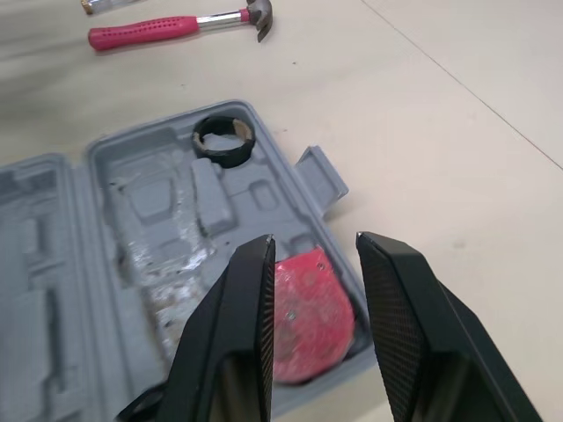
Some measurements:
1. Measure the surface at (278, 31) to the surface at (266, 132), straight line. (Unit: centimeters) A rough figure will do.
18 cm.
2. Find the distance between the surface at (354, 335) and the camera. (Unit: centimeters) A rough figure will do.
17 cm.
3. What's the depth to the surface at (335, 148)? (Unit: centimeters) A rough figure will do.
26 cm.
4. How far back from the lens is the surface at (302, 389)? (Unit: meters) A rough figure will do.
0.16 m.
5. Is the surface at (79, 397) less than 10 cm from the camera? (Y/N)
N.
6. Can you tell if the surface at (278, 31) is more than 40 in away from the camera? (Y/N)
N.
